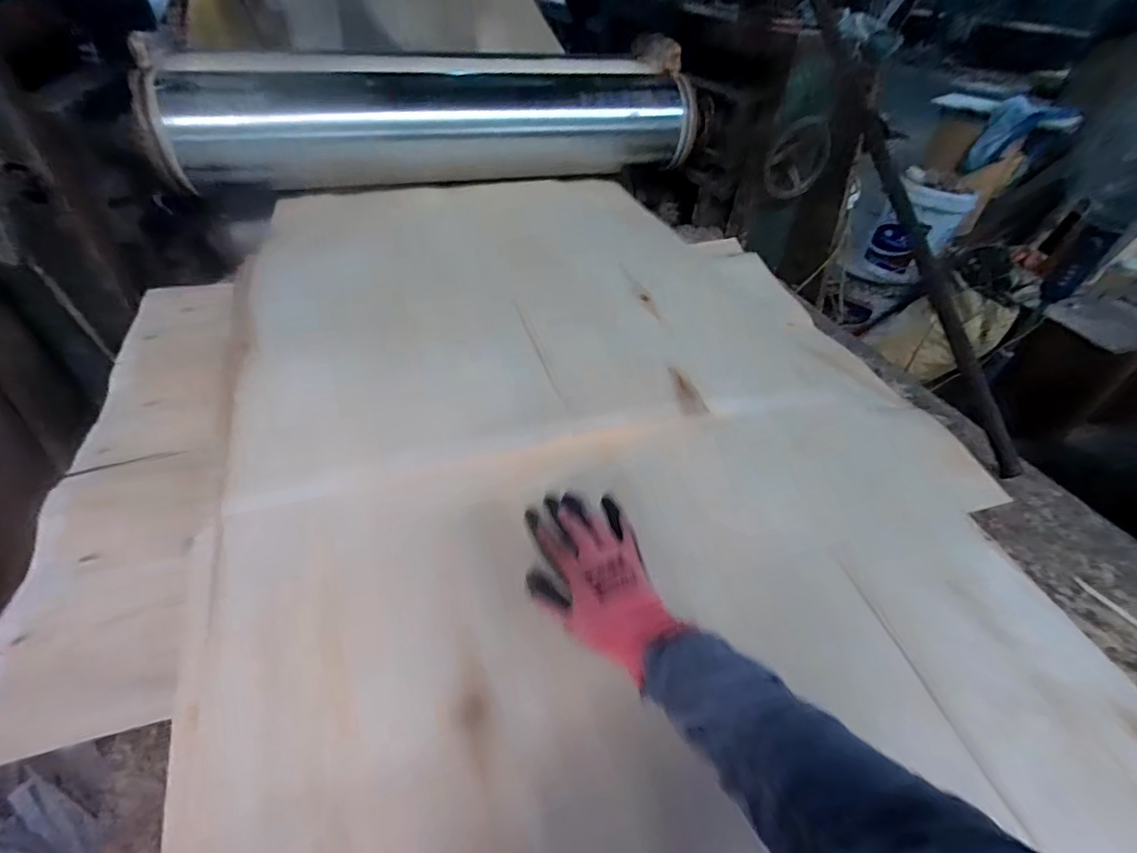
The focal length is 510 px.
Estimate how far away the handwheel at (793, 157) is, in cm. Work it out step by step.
Edges: (826, 118), (772, 198)
Physical span ≈ 21.9 cm
Span in the image = √((826 - 772)² + (198 - 118)²) = 97 px
Depth = focal length × physical span / span in the image = 510 × 21.9 / 97 = 115.1 cm
